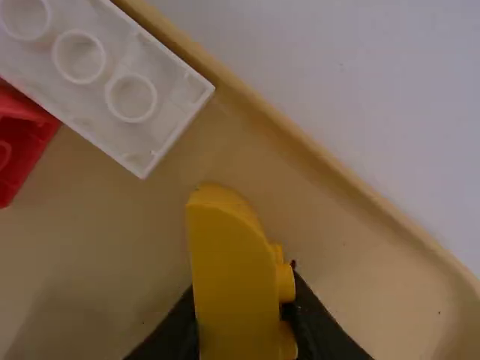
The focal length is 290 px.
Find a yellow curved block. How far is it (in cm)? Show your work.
Position in the image: (242, 279)
Opposite edges: (193, 277), (290, 267)
Size in pixels = √((290 − 193)² + (277 − 267)²) = 98 px
Physical size ≈ 2.4 cm
Distance from the camera = focal length × physical size ÷ size in pixels = 290 × 2.4 ÷ 98 = 7.1 cm
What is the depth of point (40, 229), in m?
0.091
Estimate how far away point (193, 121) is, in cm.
9.0
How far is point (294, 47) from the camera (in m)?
0.095
